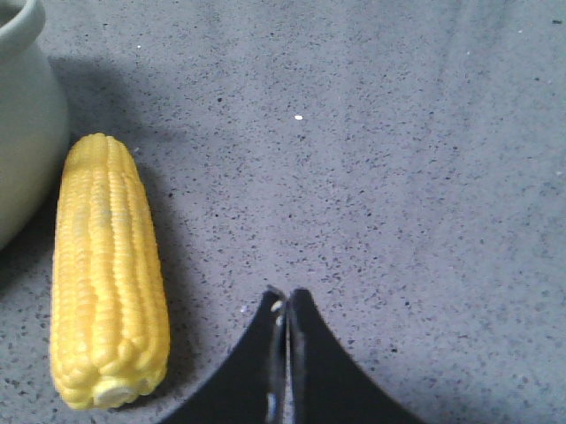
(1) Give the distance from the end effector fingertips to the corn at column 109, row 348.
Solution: The corn at column 109, row 348 is 8.8 centimetres away.
